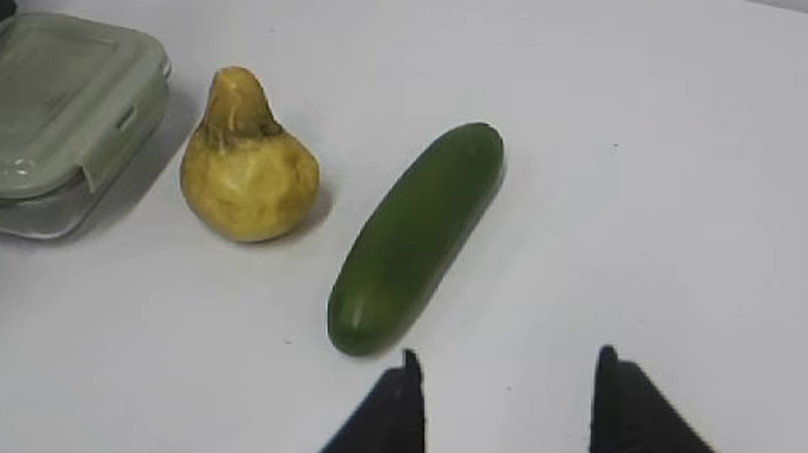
Measured sideways from the fingers, the position of the cucumber is 42 mm to the left.
The pear is located 338 mm from the end effector's fingertips.
To be level with the cucumber, the gripper must still advance 296 mm.
